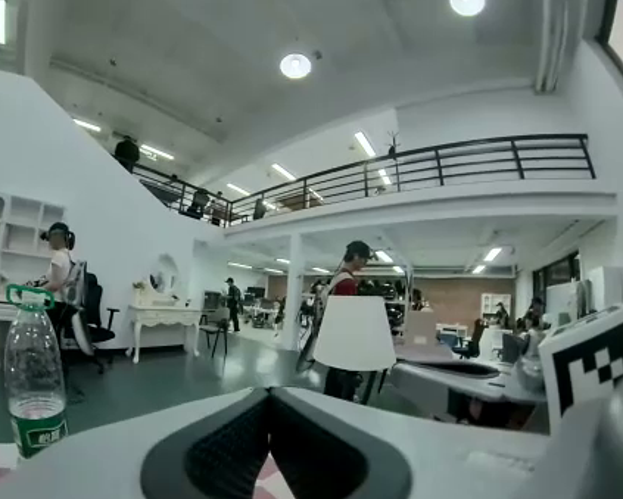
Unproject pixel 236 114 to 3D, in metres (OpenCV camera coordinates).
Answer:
(-1.892, -3.762, 5.478)

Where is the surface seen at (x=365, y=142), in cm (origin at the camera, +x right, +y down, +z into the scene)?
(154.1, -294.6, 600.0)

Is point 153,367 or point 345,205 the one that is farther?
point 345,205

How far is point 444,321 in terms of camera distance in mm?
6812

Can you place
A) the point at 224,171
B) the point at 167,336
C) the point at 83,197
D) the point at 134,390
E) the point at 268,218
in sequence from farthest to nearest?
the point at 224,171 → the point at 268,218 → the point at 167,336 → the point at 83,197 → the point at 134,390

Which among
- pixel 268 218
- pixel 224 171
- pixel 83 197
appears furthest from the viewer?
pixel 224 171

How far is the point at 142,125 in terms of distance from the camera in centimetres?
519.8

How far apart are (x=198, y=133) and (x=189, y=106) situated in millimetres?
1082

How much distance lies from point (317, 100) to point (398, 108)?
173.0cm

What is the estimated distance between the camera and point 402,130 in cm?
420.8

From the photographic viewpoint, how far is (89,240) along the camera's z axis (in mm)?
1988

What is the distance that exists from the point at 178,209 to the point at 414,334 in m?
5.51

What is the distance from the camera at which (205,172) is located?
6.94 metres

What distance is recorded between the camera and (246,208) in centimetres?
643.6

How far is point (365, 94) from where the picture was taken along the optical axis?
14.016ft

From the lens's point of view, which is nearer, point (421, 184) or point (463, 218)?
point (463, 218)

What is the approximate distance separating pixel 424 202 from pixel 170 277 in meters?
4.08

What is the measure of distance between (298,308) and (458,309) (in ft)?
18.63

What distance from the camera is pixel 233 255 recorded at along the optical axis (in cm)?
670.0

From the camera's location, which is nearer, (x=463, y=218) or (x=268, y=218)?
(x=463, y=218)

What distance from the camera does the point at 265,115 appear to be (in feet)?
17.59

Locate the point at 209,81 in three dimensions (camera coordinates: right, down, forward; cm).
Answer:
(-217.2, -404.8, 433.2)

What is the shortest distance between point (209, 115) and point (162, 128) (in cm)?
166.6
